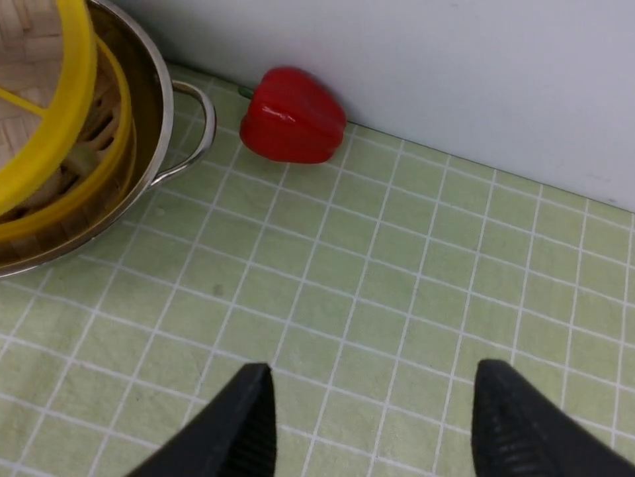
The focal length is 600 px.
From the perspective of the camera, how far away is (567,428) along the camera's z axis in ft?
0.28

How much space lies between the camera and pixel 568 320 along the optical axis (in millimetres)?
527

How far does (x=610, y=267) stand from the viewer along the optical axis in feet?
1.82

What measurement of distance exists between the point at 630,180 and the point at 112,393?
483mm

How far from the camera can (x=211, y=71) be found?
1.936 feet

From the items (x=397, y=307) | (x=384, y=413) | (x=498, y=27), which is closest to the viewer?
(x=498, y=27)

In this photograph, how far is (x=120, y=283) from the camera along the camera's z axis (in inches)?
19.60

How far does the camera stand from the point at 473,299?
0.53 m

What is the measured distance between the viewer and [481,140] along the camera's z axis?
558 mm

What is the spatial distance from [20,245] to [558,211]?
18.33 inches

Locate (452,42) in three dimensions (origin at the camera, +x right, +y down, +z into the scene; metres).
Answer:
(0.105, -0.153, 0.467)

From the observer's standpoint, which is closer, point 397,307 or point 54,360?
point 54,360

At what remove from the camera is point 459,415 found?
481mm

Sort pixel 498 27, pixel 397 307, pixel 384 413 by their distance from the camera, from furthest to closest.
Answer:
1. pixel 397 307
2. pixel 384 413
3. pixel 498 27

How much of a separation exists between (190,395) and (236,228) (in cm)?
14.7

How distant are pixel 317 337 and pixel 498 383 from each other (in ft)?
1.31

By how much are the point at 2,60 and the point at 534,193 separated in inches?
17.96

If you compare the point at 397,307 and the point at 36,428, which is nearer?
the point at 36,428

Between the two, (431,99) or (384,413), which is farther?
(431,99)

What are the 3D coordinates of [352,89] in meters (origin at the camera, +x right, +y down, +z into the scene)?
(0.032, -0.136, 0.550)

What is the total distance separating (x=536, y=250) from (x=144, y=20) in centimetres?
41.4

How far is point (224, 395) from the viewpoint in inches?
3.98

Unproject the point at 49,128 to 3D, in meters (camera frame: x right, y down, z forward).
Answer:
(-0.159, -0.066, 0.372)
